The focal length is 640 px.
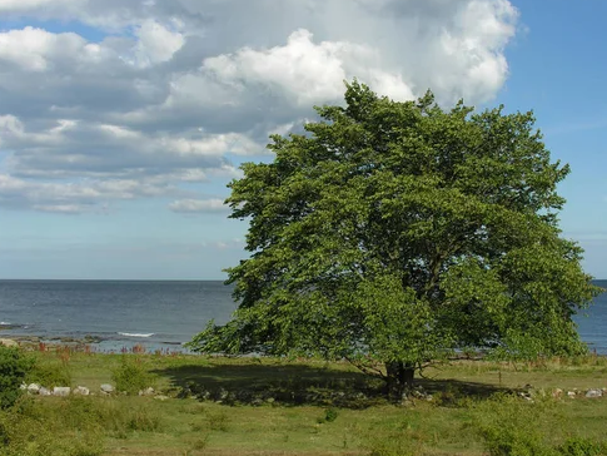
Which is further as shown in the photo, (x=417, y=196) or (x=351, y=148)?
(x=351, y=148)

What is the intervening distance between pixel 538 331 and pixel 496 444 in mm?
11292

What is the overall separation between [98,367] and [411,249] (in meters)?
23.2

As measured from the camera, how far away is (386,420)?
24.3m

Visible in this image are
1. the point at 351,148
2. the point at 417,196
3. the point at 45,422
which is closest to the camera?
the point at 45,422

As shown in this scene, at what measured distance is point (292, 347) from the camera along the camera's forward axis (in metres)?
25.7

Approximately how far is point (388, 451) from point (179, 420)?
1270 centimetres

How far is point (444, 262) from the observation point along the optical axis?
2755cm

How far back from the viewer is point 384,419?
80.9ft

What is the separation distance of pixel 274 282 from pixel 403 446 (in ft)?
41.5

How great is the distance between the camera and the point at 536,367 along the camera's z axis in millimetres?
41514

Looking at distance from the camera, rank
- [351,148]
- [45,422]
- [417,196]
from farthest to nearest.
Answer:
[351,148] → [417,196] → [45,422]

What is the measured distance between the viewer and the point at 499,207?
2496cm

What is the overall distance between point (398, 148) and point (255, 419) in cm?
1231

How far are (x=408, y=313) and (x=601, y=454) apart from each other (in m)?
10.00

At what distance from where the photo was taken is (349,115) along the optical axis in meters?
30.6

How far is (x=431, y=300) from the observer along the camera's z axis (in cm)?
2712

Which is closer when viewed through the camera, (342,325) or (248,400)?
(342,325)

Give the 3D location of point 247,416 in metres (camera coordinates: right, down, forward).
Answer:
(-2.26, 7.58, 26.01)

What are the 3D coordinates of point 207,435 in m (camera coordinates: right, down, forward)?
(-3.21, 6.91, 21.64)

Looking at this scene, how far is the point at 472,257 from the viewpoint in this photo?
25766 mm

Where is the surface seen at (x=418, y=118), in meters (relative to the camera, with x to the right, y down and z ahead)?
(4.96, -4.71, 27.28)

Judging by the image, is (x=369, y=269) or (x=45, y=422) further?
(x=369, y=269)
